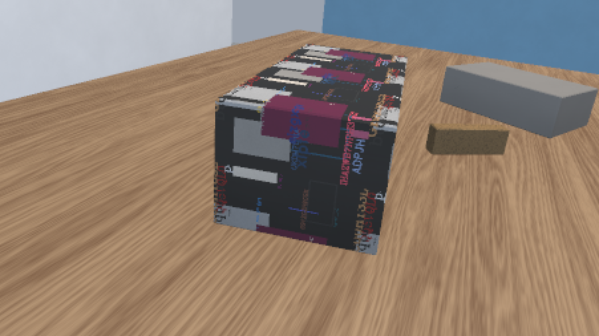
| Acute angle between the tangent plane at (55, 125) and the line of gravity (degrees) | 90 |
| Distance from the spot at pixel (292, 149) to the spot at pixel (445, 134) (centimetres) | 15.7 |
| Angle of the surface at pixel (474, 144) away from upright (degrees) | 0 |
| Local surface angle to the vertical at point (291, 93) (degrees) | 90 |
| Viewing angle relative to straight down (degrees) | 65 |
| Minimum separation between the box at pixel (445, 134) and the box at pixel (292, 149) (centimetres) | 2.3 |
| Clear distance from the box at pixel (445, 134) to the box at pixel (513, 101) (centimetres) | 6.9 |
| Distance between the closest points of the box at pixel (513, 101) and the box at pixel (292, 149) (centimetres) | 11.8 |
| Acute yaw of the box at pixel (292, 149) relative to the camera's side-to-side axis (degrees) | 76 |
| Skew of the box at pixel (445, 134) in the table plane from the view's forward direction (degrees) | 79 |
